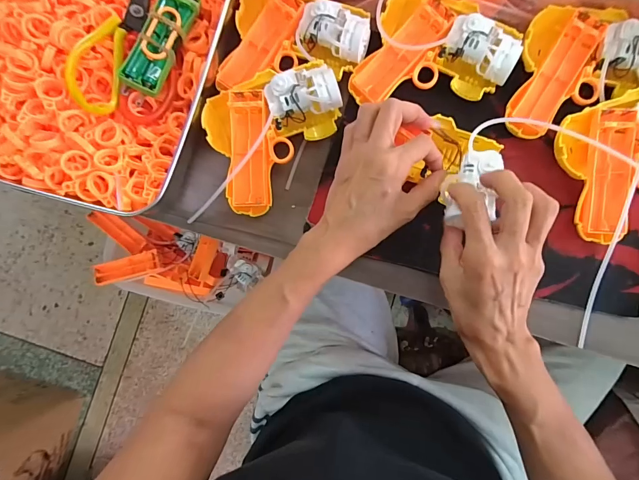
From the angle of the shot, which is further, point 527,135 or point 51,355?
point 51,355

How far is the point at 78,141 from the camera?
34.0 centimetres

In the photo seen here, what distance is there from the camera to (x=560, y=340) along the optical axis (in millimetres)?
317

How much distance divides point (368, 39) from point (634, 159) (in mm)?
270

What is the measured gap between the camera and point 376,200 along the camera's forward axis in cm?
28.6

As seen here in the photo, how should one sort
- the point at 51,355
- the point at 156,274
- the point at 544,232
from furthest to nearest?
the point at 51,355, the point at 156,274, the point at 544,232

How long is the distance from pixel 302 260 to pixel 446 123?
0.598 feet

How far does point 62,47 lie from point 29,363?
1.162m

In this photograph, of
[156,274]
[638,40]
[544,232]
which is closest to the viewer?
[544,232]

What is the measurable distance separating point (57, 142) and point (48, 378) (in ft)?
3.546

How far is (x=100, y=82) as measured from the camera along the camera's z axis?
0.360 m

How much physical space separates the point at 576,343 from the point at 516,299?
0.119 m

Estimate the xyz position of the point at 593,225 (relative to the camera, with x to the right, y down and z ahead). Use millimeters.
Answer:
(257, -13, 311)

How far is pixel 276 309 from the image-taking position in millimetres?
297

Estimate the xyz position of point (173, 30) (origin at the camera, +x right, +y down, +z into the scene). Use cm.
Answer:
(-13.3, -19.4, 34.7)

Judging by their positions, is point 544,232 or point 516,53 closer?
point 544,232

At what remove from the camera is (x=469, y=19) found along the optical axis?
1.075 feet

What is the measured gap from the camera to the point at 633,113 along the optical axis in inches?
11.71

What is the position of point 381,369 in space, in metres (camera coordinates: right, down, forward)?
(0.079, 0.162, 0.430)

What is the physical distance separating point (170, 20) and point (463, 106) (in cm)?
29.2

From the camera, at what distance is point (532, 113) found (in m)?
0.330

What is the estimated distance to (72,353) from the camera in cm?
111.8

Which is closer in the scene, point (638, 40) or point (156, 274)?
point (638, 40)
